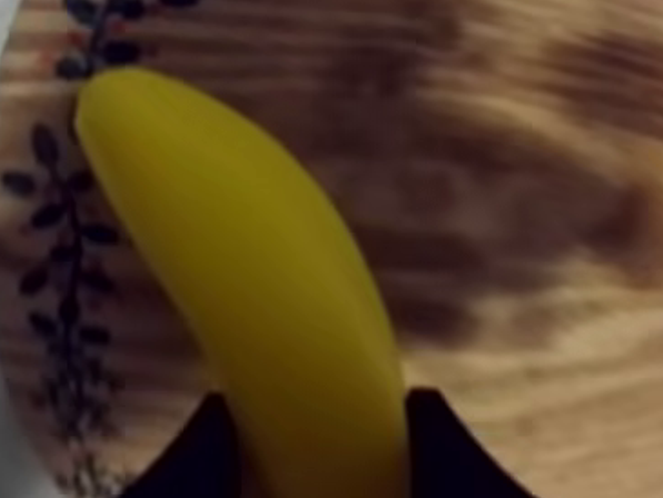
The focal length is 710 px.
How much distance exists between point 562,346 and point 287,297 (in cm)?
9.5

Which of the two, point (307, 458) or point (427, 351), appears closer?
point (307, 458)

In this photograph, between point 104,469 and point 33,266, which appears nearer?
point 33,266

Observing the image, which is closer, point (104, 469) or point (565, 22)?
point (565, 22)

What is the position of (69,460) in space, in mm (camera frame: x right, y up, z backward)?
(-65, -52, -160)

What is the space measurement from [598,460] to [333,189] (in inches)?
4.49

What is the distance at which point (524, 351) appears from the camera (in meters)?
0.170

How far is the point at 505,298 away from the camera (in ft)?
0.534

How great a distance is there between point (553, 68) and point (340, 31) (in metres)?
0.046

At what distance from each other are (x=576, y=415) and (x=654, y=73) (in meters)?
0.093

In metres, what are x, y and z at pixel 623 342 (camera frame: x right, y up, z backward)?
(0.076, -0.024, -0.172)

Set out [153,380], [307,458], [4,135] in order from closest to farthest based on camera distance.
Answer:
[307,458] → [4,135] → [153,380]

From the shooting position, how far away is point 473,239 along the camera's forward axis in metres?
0.156

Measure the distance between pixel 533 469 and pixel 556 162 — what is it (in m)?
0.089

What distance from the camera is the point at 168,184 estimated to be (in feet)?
0.335

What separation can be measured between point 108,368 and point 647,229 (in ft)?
0.430

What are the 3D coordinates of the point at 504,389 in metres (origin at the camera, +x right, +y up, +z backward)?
(0.044, -0.036, -0.174)

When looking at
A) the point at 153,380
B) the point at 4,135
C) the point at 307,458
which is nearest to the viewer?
the point at 307,458

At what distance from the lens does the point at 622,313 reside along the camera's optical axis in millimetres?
168

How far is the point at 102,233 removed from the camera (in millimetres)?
140

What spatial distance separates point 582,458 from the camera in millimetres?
187

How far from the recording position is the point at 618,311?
0.168m

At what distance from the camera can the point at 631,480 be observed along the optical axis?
193 mm
